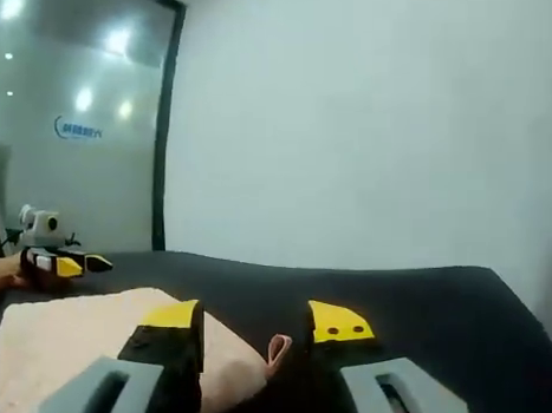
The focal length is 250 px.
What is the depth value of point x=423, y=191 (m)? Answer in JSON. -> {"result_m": 0.497}
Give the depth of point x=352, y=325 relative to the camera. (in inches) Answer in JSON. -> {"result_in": 3.6}
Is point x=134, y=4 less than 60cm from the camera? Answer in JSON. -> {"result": false}
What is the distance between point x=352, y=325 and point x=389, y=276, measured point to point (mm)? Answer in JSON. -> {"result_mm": 460}
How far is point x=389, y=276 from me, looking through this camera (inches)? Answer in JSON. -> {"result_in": 19.1}
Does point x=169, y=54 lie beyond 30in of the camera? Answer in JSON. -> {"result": true}
